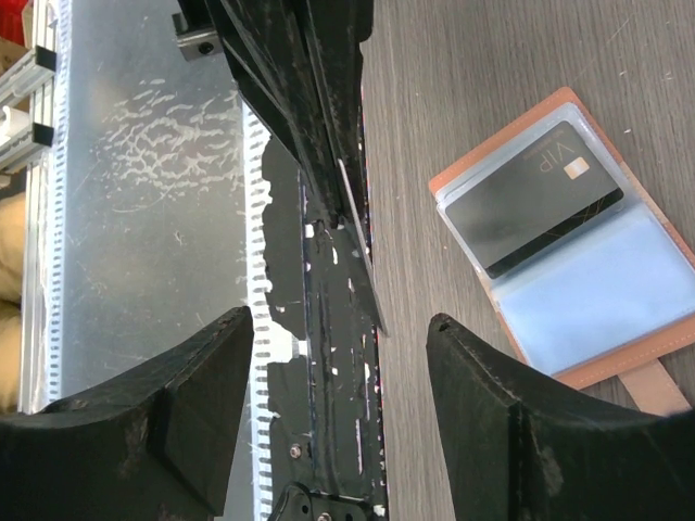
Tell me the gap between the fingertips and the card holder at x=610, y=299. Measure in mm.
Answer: 176 millimeters
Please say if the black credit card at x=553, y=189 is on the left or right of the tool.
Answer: Right
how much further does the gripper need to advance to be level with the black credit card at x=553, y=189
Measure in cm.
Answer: 12.0 centimeters
